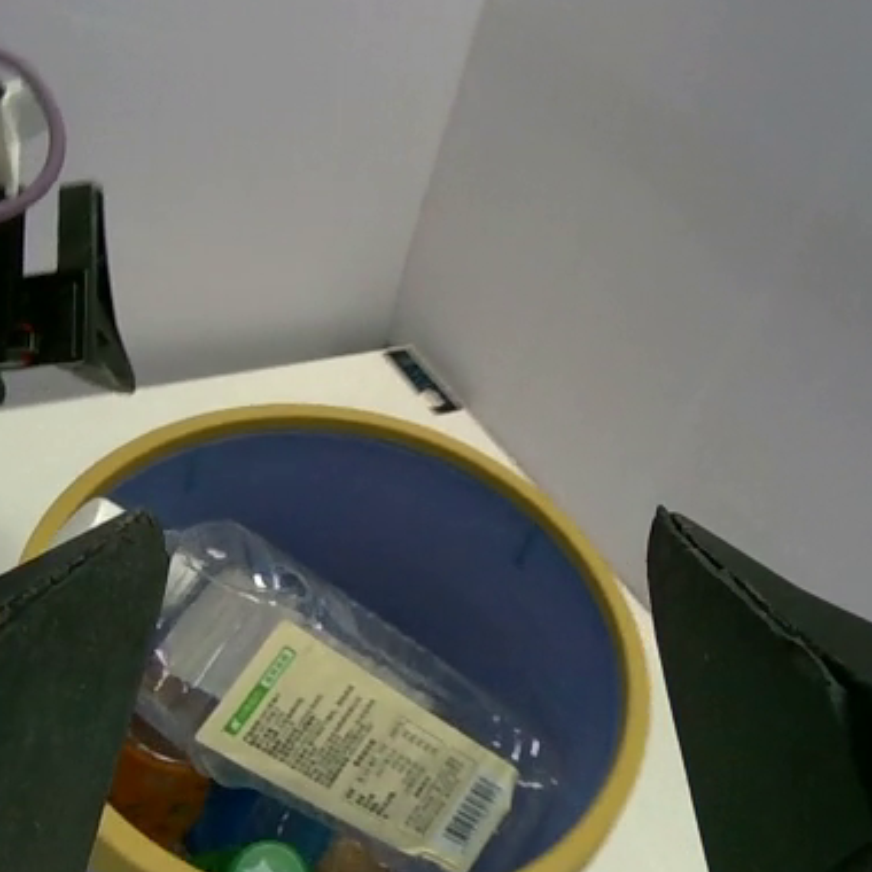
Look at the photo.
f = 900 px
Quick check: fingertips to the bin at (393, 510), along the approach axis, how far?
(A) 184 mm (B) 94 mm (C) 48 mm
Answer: A
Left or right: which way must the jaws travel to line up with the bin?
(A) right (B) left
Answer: B
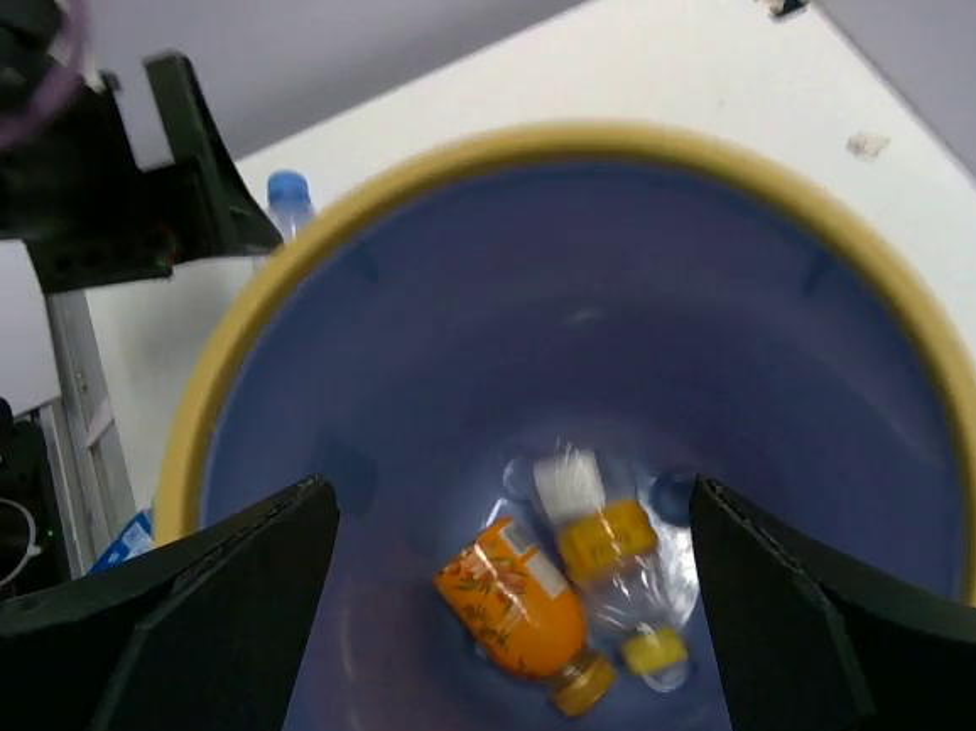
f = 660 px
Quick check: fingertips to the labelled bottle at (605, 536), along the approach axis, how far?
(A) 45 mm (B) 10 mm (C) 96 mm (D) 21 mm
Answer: C
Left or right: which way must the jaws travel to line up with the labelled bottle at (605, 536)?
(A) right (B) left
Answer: A
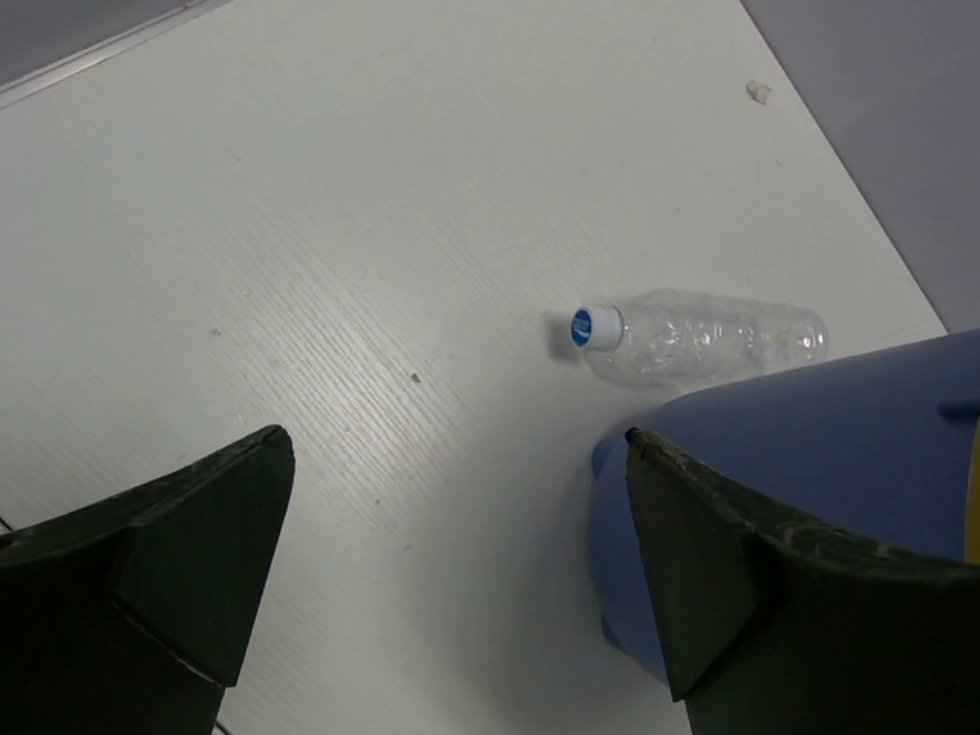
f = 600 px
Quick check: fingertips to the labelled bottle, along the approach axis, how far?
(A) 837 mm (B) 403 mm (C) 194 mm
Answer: C
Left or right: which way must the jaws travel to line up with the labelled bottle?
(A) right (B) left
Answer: A
